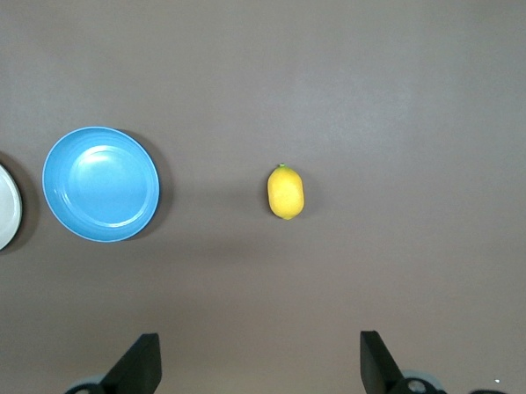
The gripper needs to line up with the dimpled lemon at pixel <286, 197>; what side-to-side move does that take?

19 mm right

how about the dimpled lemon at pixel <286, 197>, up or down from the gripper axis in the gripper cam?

up

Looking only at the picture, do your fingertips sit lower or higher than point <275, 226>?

lower

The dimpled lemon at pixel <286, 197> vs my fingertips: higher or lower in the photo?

higher

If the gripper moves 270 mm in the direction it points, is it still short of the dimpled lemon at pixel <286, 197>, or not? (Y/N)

Y

